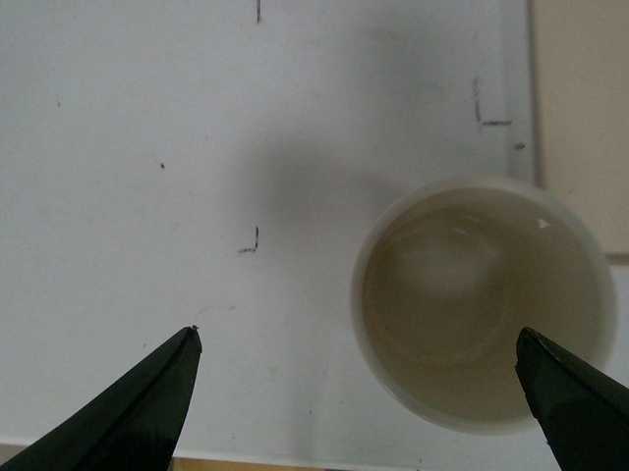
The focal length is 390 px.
How far back from the lens is point <601, 308> in centimetres? A rough figure will do. Number only.
14
Range to point <491, 266> in centimetres? A rough figure will do. Number only.
22
I want to know how far point <596, 114> is from point <601, 308>. In centimetres, please. A rough figure will do. Number only.
14
What's the camera depth reading for point <214, 430> in centimetres? A rough figure will do. Number only.
23
